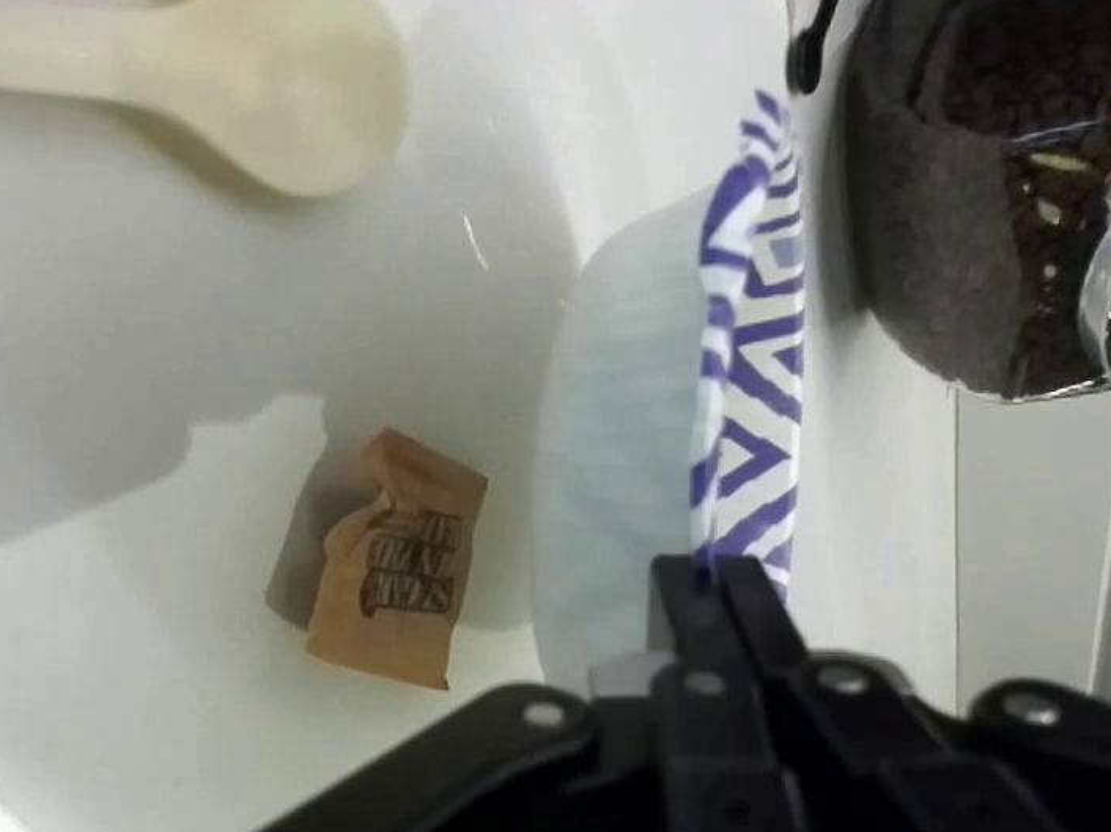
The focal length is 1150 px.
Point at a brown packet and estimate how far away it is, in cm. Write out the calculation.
Position in the image: (402, 577)
Opposite edges: (373, 674), (419, 441)
Size in pixels = √((419 − 373)² + (674 − 441)²) = 237 px
Real size ≈ 4.7 cm
Distance from the camera = focal length × real size ÷ size in pixels = 1150 × 4.7 ÷ 237 = 22.8 cm
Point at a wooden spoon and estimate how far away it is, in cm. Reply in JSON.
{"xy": [277, 76], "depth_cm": 18.2}
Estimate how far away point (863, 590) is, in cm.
64.4
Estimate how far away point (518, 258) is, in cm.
26.6
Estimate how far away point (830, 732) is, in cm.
11.6
